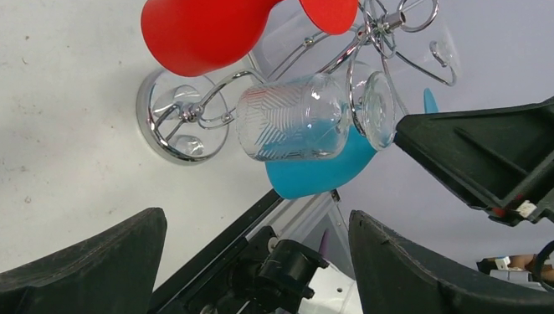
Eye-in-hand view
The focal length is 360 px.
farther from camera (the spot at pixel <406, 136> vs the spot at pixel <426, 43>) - The spot at pixel <426, 43>.
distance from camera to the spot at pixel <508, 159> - 21 centimetres.
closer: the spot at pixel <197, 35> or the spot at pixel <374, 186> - The spot at pixel <197, 35>.
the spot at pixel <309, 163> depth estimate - 38 centimetres.
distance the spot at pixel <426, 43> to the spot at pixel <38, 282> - 41 centimetres.
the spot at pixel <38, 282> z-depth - 7 centimetres.
